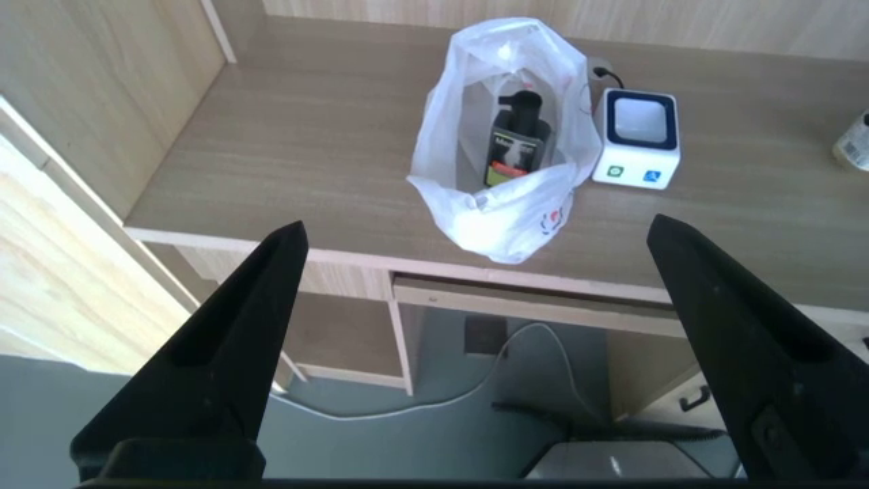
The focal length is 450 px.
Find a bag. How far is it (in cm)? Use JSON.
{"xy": [511, 56], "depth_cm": 63.2}
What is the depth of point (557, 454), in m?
1.042
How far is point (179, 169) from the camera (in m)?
0.588
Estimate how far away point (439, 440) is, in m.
1.072
